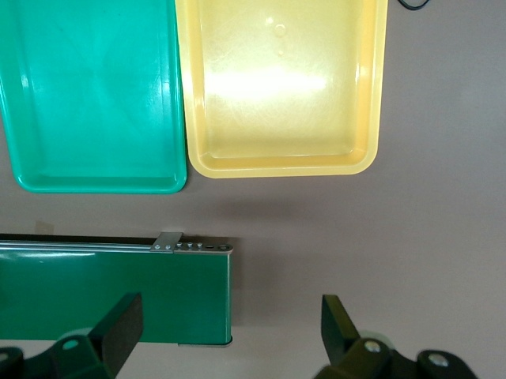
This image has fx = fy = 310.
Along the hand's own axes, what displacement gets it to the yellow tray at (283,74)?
0.053 m to the right / 0.191 m up / 0.287 m forward
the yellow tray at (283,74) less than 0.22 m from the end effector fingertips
No
